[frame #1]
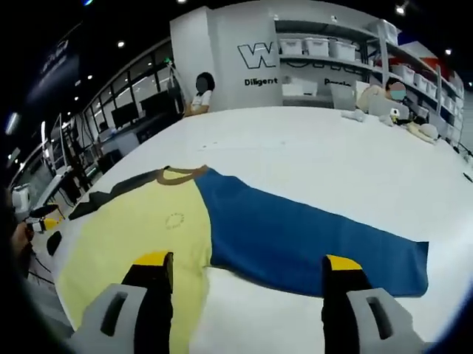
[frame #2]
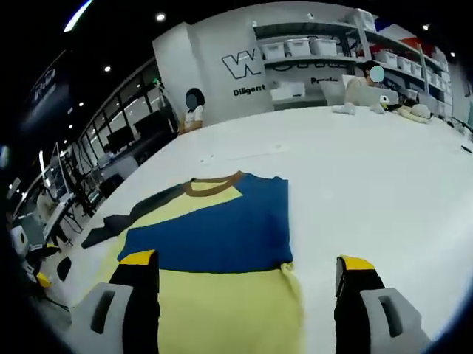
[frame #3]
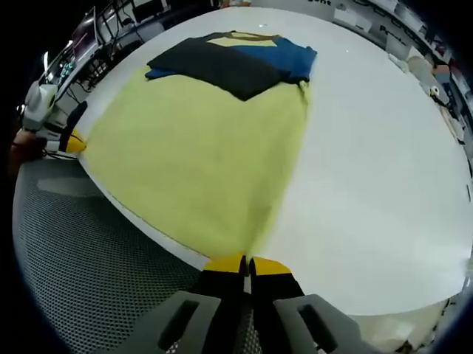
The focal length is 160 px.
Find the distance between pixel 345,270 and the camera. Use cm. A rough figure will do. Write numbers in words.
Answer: eleven centimetres
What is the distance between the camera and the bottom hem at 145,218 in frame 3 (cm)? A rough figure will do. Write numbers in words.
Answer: thirteen centimetres
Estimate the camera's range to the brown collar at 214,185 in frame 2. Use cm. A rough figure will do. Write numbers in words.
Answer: thirty-two centimetres
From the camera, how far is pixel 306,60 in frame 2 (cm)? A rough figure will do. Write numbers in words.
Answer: one hundred sixty-four centimetres
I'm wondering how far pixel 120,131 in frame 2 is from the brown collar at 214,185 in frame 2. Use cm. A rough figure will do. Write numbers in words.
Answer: two hundred eighty-eight centimetres
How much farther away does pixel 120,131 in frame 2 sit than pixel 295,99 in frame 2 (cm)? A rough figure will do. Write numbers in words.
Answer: thirty-four centimetres
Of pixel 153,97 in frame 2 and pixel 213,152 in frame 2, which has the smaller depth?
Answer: pixel 213,152 in frame 2
